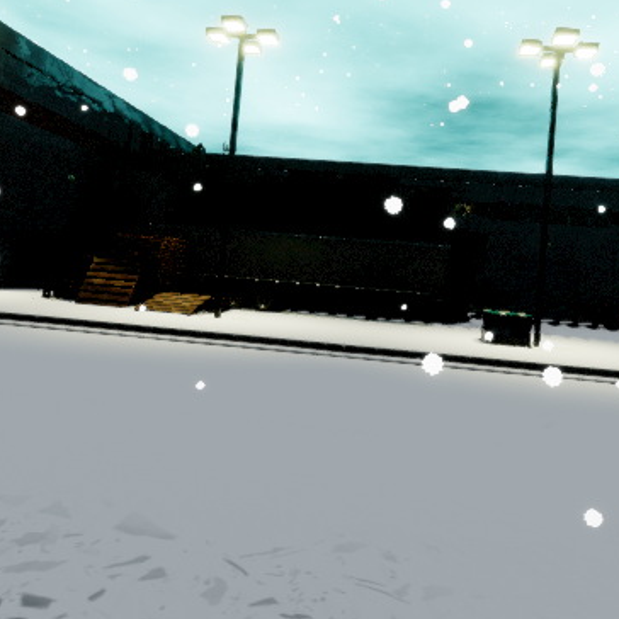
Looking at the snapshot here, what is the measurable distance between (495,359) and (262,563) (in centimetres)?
1047

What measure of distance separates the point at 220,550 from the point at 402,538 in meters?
1.26

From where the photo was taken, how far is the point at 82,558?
142 inches

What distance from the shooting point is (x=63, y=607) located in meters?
3.12

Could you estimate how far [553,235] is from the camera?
127 feet

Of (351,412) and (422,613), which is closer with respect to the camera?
(422,613)

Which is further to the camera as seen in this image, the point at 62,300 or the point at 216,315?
the point at 62,300

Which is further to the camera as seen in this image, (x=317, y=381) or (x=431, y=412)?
(x=317, y=381)

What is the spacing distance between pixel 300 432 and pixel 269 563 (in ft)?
9.75

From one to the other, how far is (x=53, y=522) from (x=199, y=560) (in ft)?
3.74

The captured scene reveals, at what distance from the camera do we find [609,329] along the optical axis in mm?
36031

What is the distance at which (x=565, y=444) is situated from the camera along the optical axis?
264 inches

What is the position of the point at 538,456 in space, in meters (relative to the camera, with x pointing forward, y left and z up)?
(6.14, -2.65, -1.68)

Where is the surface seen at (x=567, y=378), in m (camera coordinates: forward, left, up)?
(12.21, -6.04, -1.59)

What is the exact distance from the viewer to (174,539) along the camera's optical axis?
3866mm

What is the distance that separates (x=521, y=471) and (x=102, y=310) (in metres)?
15.6

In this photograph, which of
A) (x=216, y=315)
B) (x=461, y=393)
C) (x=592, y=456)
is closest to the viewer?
(x=592, y=456)

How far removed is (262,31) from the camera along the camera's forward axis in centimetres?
1808

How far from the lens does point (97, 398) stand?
25.2 ft

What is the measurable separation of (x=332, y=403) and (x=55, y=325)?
31.5 ft

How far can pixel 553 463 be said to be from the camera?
5.93 m

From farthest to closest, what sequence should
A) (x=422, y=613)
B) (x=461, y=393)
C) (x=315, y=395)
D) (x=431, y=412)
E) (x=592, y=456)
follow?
(x=461, y=393), (x=315, y=395), (x=431, y=412), (x=592, y=456), (x=422, y=613)

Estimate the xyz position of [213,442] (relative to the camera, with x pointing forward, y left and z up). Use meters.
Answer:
(5.98, 0.96, -1.37)
